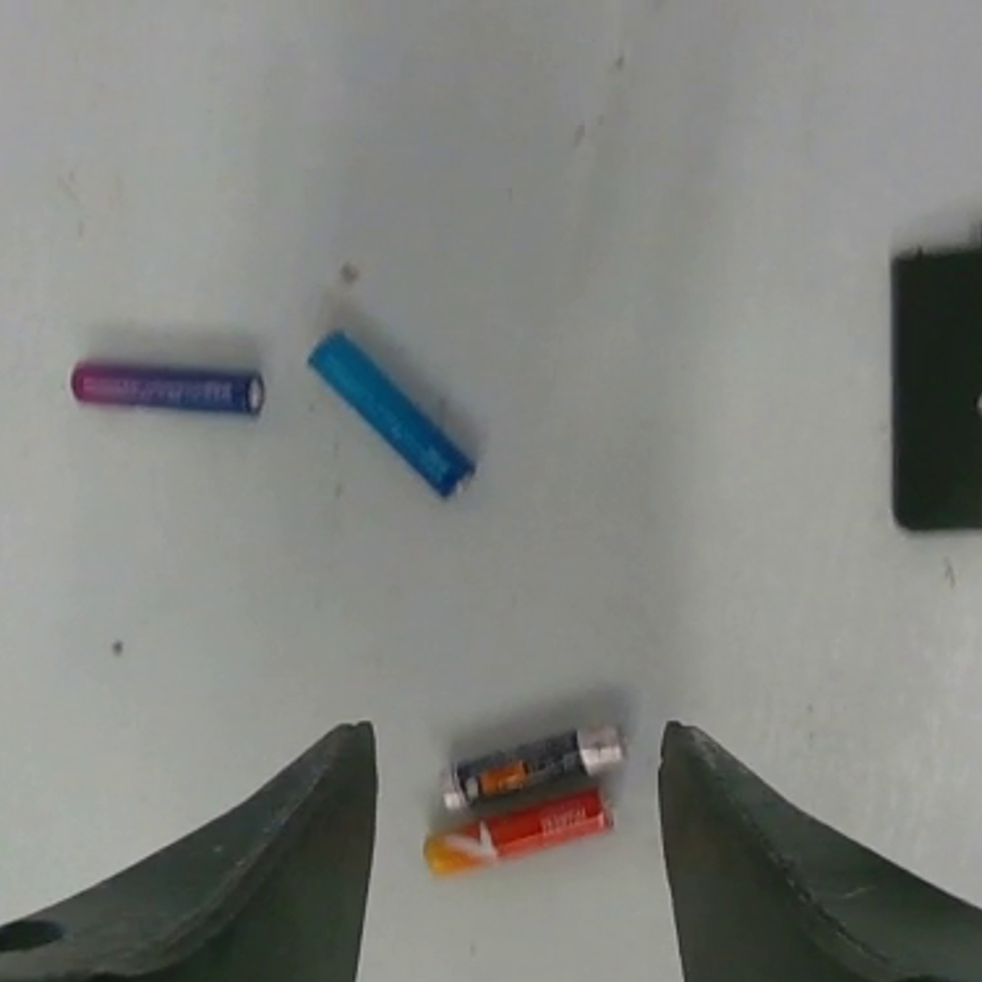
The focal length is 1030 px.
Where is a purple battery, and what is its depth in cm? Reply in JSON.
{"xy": [168, 387], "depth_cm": 22.6}
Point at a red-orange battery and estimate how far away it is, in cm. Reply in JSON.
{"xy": [515, 834], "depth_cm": 22.7}
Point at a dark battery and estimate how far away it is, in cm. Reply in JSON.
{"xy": [531, 761], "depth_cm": 22.5}
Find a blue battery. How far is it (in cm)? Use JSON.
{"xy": [393, 413], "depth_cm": 21.8}
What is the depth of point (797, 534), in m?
0.216
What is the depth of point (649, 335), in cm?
21.6
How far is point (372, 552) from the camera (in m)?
0.233
